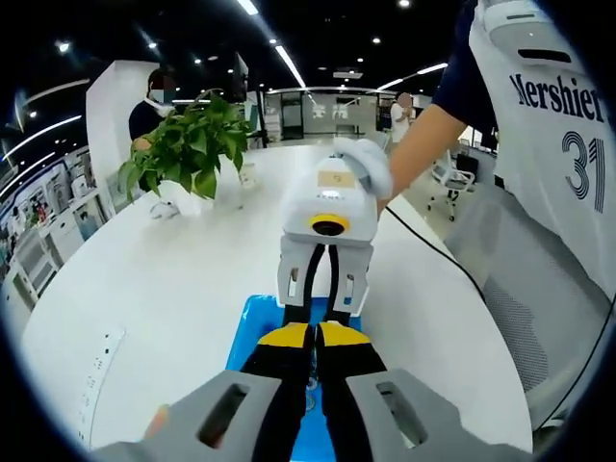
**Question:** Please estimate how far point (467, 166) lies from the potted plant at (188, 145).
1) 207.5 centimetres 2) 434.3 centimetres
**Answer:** 2

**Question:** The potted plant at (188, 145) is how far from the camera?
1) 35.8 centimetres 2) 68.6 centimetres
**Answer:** 1

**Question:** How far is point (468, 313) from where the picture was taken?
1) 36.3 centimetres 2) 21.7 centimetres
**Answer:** 2

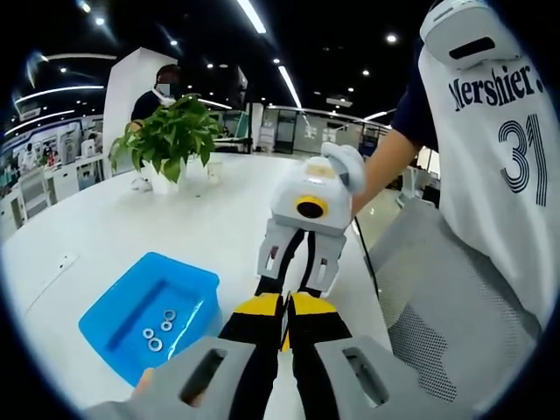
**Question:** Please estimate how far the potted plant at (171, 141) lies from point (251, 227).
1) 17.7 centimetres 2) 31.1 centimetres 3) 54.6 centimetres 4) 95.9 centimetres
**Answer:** 2

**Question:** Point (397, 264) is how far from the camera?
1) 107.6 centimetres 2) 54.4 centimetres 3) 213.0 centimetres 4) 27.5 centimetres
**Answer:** 4

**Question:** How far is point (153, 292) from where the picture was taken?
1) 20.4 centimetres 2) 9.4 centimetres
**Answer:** 1

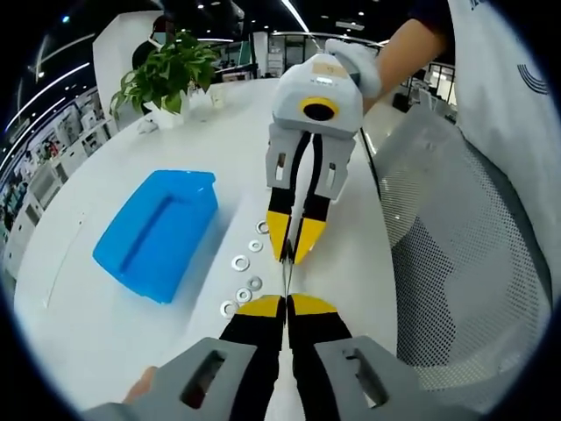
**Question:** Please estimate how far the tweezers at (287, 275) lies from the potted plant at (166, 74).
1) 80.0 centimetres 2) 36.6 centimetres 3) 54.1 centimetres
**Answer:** 3

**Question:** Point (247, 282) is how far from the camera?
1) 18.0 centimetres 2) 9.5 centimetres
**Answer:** 1

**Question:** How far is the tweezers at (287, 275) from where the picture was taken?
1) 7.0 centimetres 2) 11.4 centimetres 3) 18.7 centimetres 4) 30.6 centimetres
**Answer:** 3

